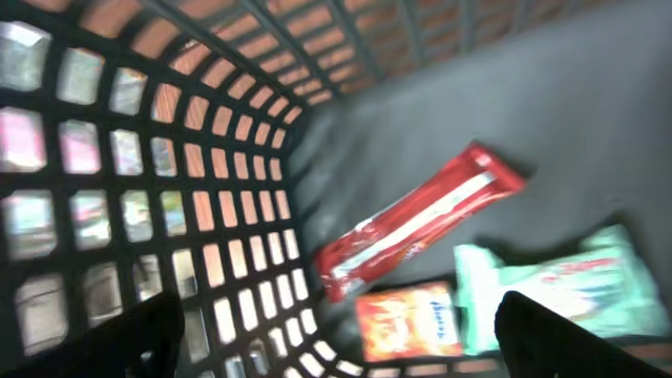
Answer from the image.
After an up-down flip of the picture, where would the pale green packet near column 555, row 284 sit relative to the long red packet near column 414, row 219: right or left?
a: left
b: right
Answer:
b: right
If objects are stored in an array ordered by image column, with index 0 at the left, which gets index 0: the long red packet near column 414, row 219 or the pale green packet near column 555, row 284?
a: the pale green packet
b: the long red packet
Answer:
b: the long red packet
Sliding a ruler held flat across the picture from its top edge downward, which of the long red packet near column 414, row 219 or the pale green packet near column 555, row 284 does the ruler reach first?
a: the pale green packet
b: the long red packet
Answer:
b: the long red packet
